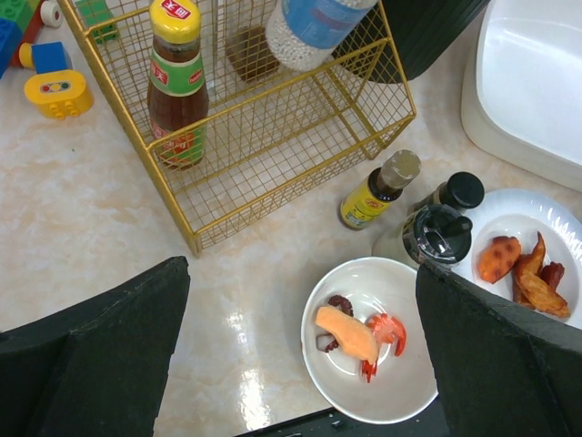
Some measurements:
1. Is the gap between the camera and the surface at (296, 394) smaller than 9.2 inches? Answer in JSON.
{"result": false}
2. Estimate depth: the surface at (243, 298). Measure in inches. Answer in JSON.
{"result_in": 17.2}
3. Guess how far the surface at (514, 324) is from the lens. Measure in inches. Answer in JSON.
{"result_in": 3.3}
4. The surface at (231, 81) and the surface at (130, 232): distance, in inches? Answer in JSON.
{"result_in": 8.9}
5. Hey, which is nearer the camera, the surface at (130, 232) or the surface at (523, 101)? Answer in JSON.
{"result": "surface at (130, 232)"}
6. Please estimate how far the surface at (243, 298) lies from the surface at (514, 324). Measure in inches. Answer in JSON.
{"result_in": 14.7}
